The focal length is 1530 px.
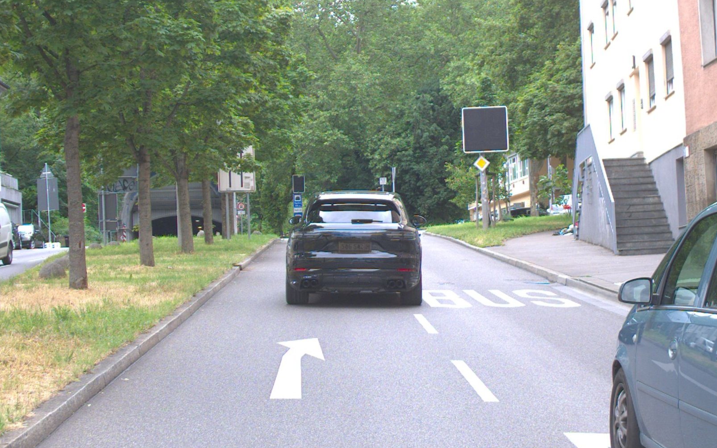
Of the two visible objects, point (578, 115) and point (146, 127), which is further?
point (578, 115)

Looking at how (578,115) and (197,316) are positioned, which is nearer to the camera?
(197,316)

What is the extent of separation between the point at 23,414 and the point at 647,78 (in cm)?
3223

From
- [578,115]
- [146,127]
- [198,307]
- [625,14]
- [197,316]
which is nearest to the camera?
[197,316]

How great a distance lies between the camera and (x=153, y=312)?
18898mm

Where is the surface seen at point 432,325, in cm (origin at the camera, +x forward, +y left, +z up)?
(1924, -93, -126)

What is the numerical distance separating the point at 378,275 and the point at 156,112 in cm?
1111

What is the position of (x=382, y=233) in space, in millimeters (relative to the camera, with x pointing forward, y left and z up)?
(21038, -332, -130)

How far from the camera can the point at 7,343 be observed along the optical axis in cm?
1405

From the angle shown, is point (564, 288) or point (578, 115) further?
point (578, 115)

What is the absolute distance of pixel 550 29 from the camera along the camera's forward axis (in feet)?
199

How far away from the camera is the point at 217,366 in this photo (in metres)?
13.9

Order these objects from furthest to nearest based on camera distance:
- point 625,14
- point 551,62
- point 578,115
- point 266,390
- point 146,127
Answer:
1. point 551,62
2. point 578,115
3. point 625,14
4. point 146,127
5. point 266,390

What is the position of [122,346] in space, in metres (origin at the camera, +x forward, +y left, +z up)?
(13.92, 2.15, -1.10)

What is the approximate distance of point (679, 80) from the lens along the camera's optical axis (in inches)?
1379

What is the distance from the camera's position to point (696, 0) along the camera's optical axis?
28.0m

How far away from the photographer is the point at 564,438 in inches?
390

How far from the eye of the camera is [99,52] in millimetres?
20419

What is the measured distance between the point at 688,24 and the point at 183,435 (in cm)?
2558

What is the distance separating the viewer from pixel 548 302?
2397cm

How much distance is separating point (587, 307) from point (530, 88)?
41044 millimetres

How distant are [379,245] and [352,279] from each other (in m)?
0.59

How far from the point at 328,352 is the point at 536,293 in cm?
1106
